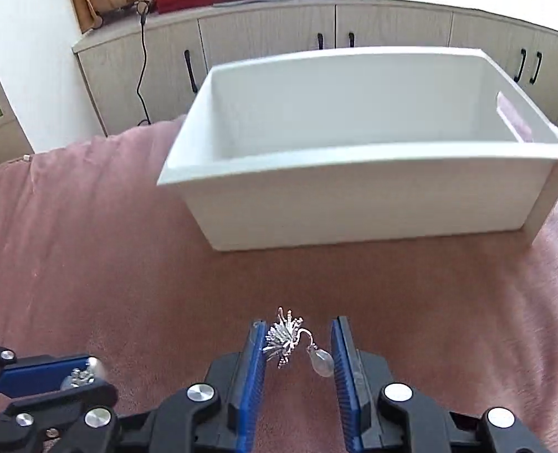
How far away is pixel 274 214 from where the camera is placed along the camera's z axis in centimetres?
24.7

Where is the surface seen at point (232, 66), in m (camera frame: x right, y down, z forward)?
(-0.049, -0.163, 0.317)

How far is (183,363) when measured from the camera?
22.3 cm

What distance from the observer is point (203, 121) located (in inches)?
11.27

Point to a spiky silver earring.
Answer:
(283,341)

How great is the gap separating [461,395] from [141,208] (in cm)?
32.9

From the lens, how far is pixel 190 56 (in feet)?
2.645

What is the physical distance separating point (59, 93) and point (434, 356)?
35.82 inches

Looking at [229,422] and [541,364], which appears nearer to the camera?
[229,422]

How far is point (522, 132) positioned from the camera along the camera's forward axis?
23.8 centimetres

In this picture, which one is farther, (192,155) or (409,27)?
(409,27)

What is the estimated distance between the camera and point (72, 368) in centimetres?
13.6

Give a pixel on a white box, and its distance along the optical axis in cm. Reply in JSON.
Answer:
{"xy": [357, 175], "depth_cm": 21.0}

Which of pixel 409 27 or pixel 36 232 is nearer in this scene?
pixel 36 232

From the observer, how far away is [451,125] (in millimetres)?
339

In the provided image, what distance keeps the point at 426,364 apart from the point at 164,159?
0.344 m

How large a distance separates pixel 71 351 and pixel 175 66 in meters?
0.799

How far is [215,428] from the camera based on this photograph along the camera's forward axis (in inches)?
2.78

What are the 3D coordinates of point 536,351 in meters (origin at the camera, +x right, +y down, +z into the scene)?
(0.181, 0.087, 0.178)
